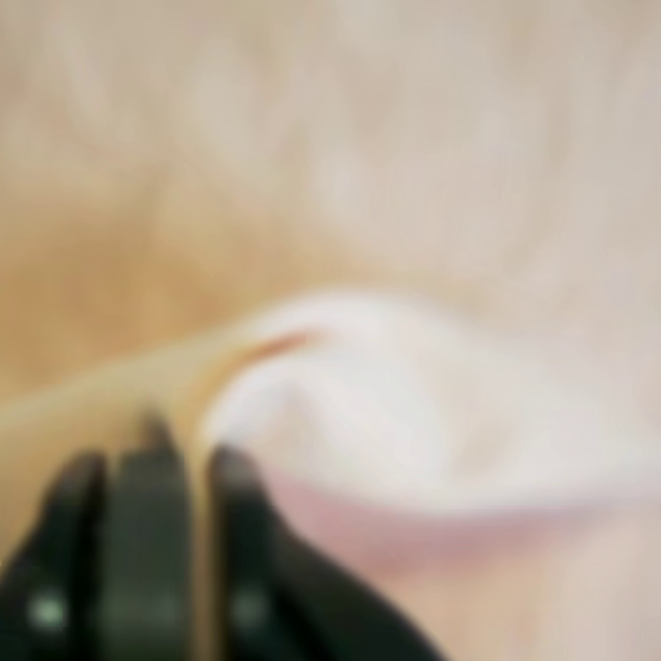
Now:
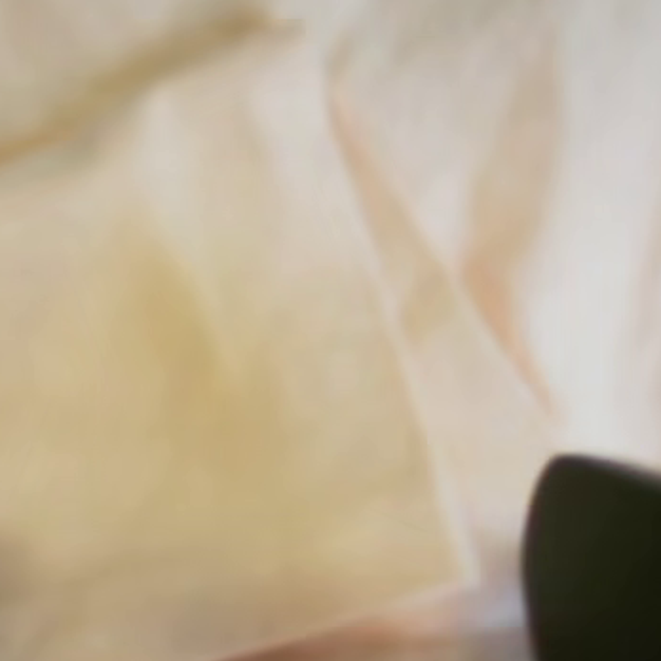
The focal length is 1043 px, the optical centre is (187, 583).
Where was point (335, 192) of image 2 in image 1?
out of view
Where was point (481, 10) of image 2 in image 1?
out of view
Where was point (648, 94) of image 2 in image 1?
out of view
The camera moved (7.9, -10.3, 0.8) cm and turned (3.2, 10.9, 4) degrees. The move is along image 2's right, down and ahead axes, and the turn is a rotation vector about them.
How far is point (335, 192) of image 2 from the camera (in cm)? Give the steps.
In image 1: out of view, so can't triangulate
Estimated depth ≈ 18.3 cm
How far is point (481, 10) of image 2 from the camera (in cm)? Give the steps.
In image 1: out of view, so can't triangulate
Estimated depth ≈ 18.4 cm
